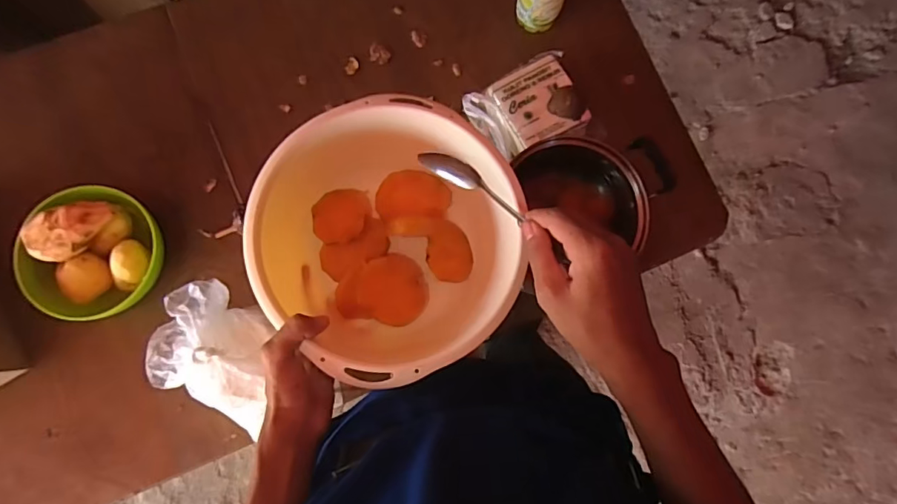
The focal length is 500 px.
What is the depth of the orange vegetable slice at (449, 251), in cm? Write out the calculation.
Edge pixels: (450, 220), (450, 282)
Real span ≈ 6.5 cm
Apparent span = 282 − 220 = 62 px
Distance = focal length × real span / apparent span = 500 × 6.5 / 62 = 52.4 cm
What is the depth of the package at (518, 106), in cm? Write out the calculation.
Edge pixels: (476, 128), (573, 82)
Real span ≈ 14.4 cm
Apparent span = √((573 − 476)² + (128 − 82)²) = 107 px
Distance = focal length × real span / apparent span = 500 × 14.4 / 107 = 67.3 cm
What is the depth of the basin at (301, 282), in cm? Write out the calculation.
Edge pixels: (384, 93), (384, 388)
Real span ≈ 28.8 cm
Apparent span = 388 − 93 = 295 px
Distance = focal length × real span / apparent span = 500 × 28.8 / 295 = 48.8 cm
